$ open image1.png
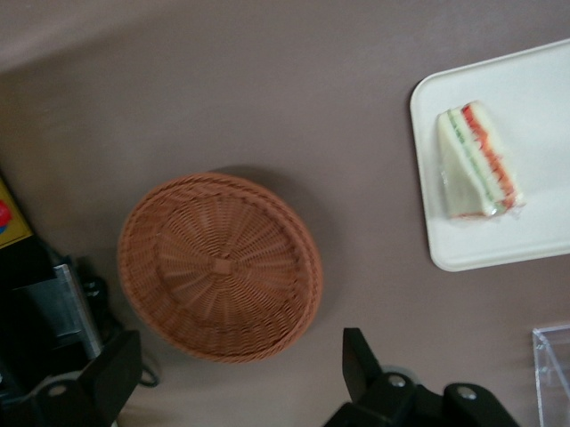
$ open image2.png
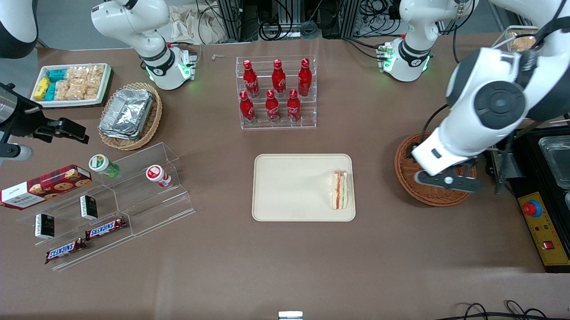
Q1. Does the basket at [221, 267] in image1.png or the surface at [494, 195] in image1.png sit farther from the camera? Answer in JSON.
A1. {"estimate": "basket at [221, 267] in image1.png"}

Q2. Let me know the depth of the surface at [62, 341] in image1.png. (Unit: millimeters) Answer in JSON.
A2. {"estimate_mm": 538}

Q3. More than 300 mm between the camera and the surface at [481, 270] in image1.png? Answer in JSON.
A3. {"estimate": true}

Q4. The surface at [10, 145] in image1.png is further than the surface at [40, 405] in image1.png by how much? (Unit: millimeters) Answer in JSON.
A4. {"estimate_mm": 424}

